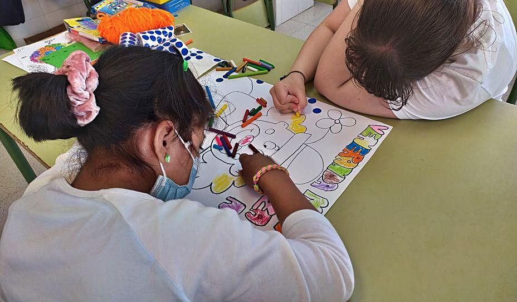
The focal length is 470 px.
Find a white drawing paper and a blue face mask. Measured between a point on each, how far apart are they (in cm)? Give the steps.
White drawing paper: pixel (287, 143), depth: about 97.5 cm
Blue face mask: pixel (170, 186), depth: about 80.7 cm
Offset in the image plane: about 22.3 cm
Depth offset = 97.5 - 80.7 = 16.8 cm
Distance = sqrt(offset in the image plane^2 + depth offset^2) = sqrt(22.3^2 + 16.8^2) = 27.9 cm
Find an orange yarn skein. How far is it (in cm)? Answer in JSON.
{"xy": [132, 22], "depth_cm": 129.5}
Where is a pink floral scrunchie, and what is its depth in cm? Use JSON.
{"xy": [81, 86], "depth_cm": 67.6}
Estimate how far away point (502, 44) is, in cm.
96.9
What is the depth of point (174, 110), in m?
0.75
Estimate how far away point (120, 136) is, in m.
0.72
